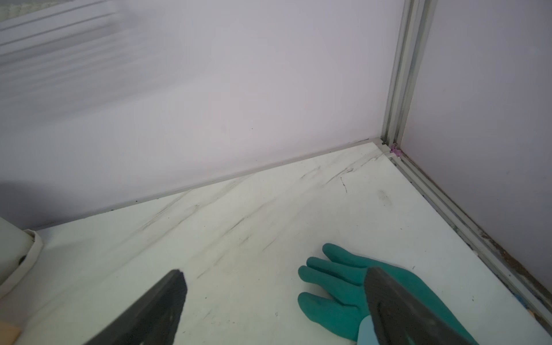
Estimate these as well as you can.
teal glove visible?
yes
